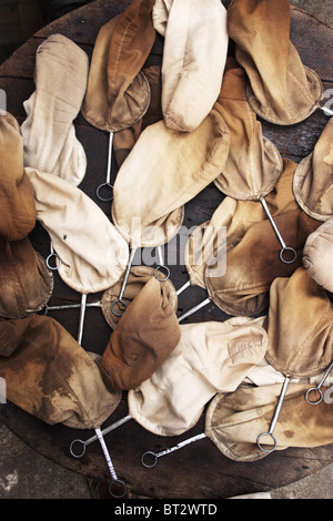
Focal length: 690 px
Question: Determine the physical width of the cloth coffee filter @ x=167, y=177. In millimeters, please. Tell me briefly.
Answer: 105 millimetres or so.

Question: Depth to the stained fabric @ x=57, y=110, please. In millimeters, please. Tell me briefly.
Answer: Depth: 950 millimetres.

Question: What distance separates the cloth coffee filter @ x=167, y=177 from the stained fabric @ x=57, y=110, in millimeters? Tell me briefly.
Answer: Approximately 176 millimetres.

